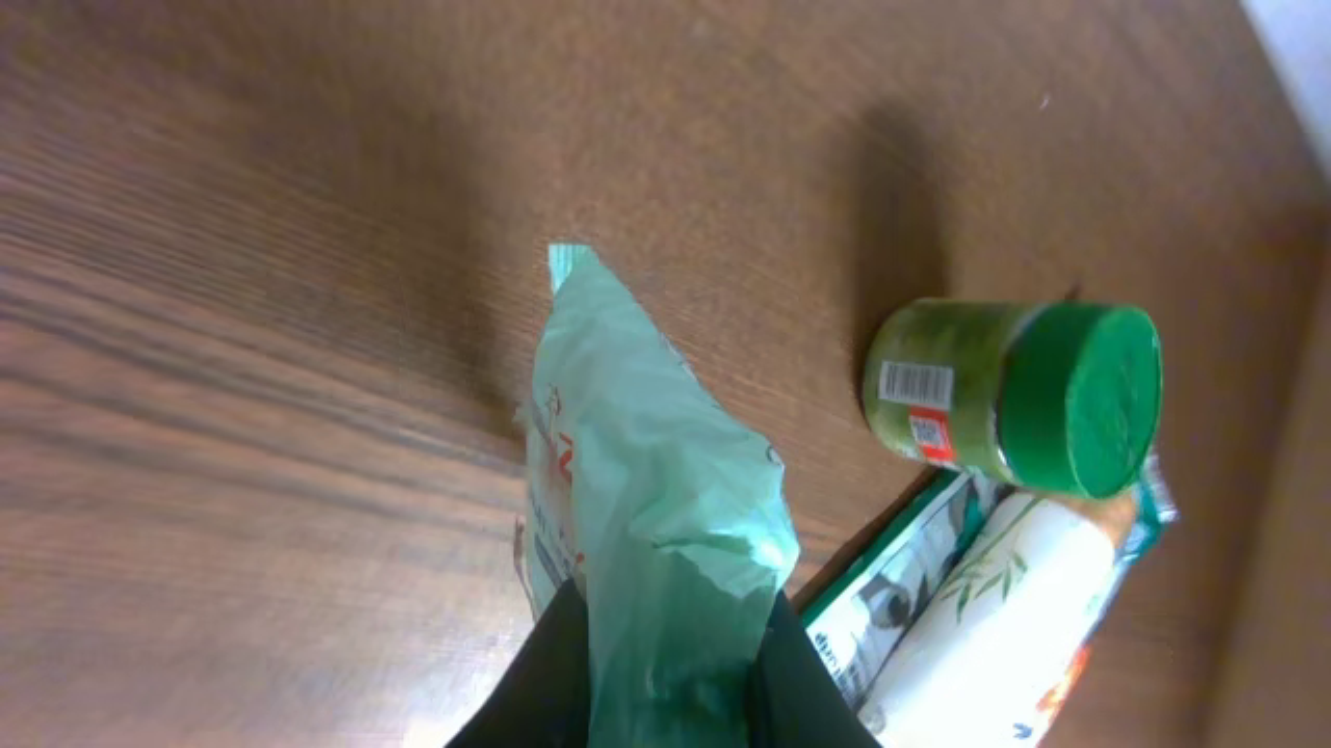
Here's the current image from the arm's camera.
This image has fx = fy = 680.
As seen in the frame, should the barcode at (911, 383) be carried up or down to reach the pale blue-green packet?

Down.

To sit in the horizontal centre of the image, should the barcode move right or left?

Left.

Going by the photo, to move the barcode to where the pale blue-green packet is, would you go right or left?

Left.

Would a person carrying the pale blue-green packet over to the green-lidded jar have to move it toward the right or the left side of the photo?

Right.

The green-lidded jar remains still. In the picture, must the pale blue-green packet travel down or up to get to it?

Up.

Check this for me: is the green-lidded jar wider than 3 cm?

Yes.

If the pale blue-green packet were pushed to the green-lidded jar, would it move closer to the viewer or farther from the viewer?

Farther.

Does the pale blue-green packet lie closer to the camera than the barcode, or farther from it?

Closer.

